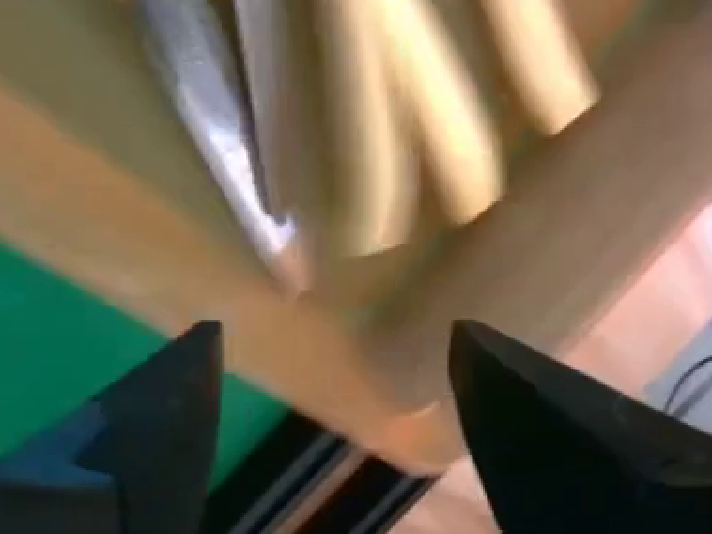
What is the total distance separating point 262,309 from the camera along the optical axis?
0.18 metres

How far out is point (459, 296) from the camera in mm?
213

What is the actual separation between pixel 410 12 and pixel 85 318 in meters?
0.13

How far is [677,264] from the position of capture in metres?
0.30

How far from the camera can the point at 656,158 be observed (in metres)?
0.20

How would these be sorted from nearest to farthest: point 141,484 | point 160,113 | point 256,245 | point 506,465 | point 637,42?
1. point 141,484
2. point 506,465
3. point 160,113
4. point 256,245
5. point 637,42

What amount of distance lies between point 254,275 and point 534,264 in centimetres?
9.1

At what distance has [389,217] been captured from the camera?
0.20 metres

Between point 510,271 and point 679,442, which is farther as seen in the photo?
point 510,271

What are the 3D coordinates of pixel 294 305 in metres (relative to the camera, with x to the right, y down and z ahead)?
(-0.020, 0.012, 0.198)

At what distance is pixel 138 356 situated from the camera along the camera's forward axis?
19.3 cm

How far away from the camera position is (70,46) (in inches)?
5.75

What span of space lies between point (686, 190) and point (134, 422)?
17.9cm

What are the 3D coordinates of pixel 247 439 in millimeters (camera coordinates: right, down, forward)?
(-41, 64, 228)

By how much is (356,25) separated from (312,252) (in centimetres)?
7.1

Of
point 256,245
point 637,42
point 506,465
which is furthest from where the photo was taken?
point 637,42

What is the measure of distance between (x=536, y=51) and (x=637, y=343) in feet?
0.58

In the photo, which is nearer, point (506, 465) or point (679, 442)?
point (679, 442)

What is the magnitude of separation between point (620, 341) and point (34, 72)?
0.902 ft

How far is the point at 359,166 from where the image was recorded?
0.632ft

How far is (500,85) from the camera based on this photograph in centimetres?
20.7

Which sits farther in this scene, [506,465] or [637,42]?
[637,42]

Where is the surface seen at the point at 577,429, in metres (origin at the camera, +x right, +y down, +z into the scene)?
(0.025, 0.019, 0.073)
